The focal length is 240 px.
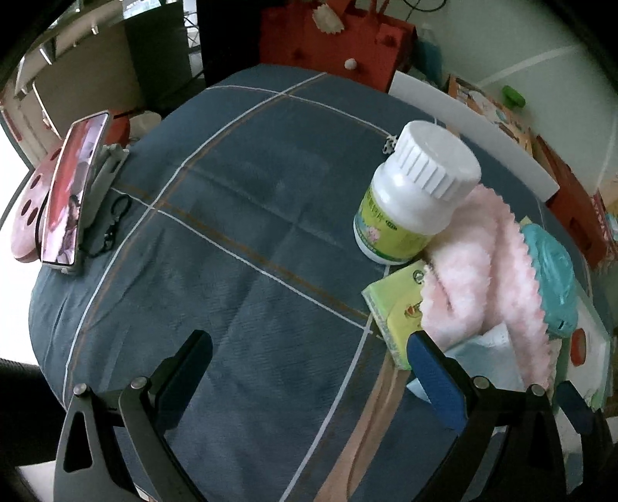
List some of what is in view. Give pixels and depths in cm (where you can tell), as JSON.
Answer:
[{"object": "stand", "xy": [105, 179]}, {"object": "white pill bottle", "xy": [417, 193], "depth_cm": 11.1}, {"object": "green tissue pack", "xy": [394, 309], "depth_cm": 14.4}, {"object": "blue checked tablecloth", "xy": [251, 232], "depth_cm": 17.6}, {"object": "pink cloth", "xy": [475, 286], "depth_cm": 11.6}]

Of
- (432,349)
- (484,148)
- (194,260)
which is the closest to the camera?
(432,349)

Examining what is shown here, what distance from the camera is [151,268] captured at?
0.15 meters

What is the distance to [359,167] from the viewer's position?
212mm

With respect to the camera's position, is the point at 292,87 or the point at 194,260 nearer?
the point at 194,260

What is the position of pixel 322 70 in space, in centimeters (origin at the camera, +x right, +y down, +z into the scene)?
(2.9, -38.2, 35.0)

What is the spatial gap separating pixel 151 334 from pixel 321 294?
0.13 meters

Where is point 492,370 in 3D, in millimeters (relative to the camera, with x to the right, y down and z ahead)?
(114, 65, 104)

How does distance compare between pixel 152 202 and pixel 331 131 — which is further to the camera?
pixel 331 131

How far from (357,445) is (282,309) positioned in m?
0.11

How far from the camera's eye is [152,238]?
162 mm

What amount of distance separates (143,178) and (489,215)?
0.996ft

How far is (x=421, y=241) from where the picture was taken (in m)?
0.14

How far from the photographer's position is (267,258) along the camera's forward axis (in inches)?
6.70

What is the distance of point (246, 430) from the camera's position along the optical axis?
12.4 centimetres

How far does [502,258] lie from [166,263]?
0.24m

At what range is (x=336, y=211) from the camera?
19.1 centimetres

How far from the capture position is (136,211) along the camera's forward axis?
0.17 metres
